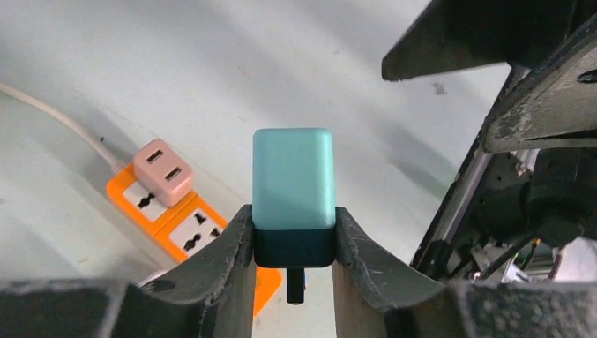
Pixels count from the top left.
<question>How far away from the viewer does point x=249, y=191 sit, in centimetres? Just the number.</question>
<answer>36.6</answer>
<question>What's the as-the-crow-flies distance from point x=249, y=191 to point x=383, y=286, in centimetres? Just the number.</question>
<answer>29.9</answer>
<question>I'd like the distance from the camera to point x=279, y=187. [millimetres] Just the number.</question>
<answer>119</answer>
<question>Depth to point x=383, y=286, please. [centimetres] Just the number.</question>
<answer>7.3</answer>
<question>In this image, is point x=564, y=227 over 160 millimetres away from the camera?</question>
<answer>yep</answer>
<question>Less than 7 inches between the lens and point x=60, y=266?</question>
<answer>nope</answer>
